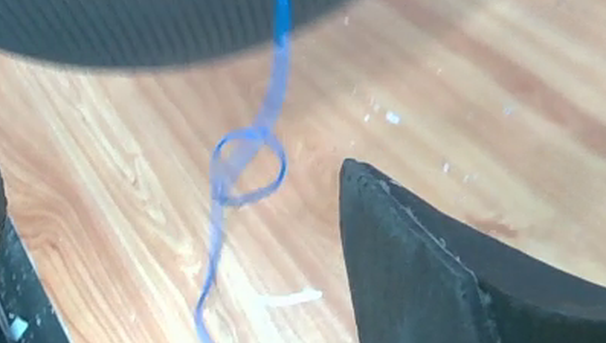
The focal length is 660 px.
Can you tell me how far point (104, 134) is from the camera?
404mm

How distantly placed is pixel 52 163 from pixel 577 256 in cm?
29.7

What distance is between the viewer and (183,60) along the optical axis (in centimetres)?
24.8

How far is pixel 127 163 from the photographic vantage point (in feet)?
1.279

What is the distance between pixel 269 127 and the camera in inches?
14.59

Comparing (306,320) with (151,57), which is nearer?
(151,57)

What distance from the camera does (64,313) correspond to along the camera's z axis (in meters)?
0.363

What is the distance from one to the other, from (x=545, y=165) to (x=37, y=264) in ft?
0.921

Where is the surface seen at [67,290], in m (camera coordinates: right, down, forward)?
(-0.135, 0.069, 0.368)

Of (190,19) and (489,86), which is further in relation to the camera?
(489,86)

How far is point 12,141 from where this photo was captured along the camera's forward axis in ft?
1.394

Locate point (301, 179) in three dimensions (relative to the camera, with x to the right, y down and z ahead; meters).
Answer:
(-0.002, 0.003, 0.353)

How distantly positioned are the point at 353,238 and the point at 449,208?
0.199m

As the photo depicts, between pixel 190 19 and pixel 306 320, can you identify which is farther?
pixel 306 320

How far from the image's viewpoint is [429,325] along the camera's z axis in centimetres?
9.5

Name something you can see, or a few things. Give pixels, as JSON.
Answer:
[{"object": "cable", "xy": [252, 163]}]

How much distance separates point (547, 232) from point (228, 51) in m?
0.162

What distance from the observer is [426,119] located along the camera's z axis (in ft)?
1.136
